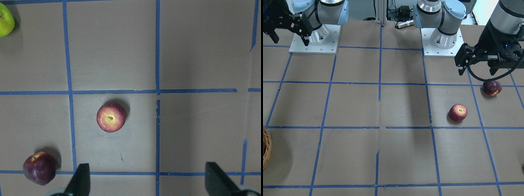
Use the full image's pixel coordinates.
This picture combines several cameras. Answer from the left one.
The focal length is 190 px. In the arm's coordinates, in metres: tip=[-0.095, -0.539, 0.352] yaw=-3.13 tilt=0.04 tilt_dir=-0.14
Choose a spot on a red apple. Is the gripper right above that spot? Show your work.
Red apple: pixel (111, 117)
Where the gripper would land: (141, 105)
Gap right in the picture ≈ -0.075 m
Gap up in the picture ≈ -0.021 m
Picture right, in the arm's axes = (cos(yaw), sin(yaw)) = (cos(-3.13), sin(-3.13)) = (-1.000, -0.012)
Picture up, in the arm's axes = (-sin(yaw), cos(yaw)) = (0.012, -1.000)
Move = gap right × picture right + gap up × picture up = -0.075 × (-1.000, -0.012) + (-0.021) × (0.012, -1.000) = (0.075, 0.022) m
Target = tip + move = (-0.095, -0.539) + (0.075, 0.022) = (-0.020, -0.517) m
Distance to move = √(0.075² + 0.022²) = 0.078 m
Lined up (within 0.02 m)? 0.078 ≥ 0.02, so no
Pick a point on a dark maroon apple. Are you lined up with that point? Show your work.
Dark maroon apple: pixel (39, 169)
Where the gripper would land: (141, 105)
Gap right in the picture ≈ -0.268 m
Gap up in the picture ≈ -0.155 m
Picture right, in the arm's axes = (cos(yaw), sin(yaw)) = (cos(-3.13), sin(-3.13)) = (-1.000, -0.012)
Picture up, in the arm's axes = (-sin(yaw), cos(yaw)) = (0.012, -1.000)
Move = gap right × picture right + gap up × picture up = -0.268 × (-1.000, -0.012) + (-0.155) × (0.012, -1.000) = (0.266, 0.158) m
Target = tip + move = (-0.095, -0.539) + (0.266, 0.158) = (0.171, -0.381) m
Distance to move = √(0.266² + 0.158²) = 0.309 m
Lined up (within 0.02 m)? 0.309 ≥ 0.02, so no
